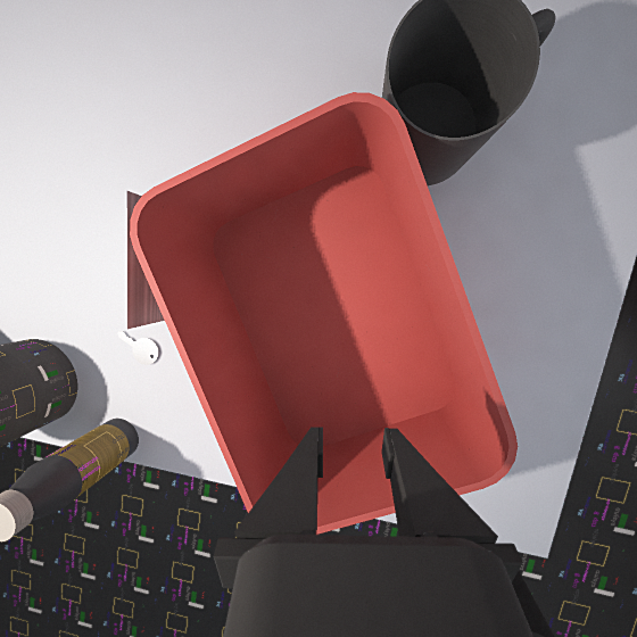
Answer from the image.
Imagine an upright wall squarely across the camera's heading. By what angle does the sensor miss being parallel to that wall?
80°

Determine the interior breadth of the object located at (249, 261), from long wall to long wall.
16.3 centimetres

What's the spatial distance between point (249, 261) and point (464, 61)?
22.1 centimetres

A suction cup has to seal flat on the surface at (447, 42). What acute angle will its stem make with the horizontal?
0°

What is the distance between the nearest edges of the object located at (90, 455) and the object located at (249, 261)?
14.8 centimetres

